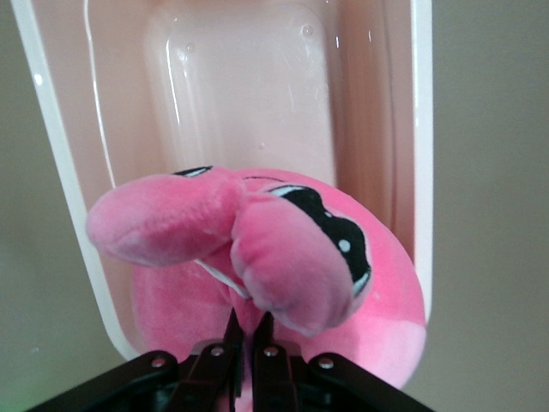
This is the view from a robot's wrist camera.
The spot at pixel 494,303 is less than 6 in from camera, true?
No

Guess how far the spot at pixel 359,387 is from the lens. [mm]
Close to 98 mm.

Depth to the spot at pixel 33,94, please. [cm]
It's 33.6 cm away.

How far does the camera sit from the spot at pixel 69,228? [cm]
36.9 cm or so.

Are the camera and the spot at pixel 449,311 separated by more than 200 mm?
Yes

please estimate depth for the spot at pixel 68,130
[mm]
That's 219 mm.

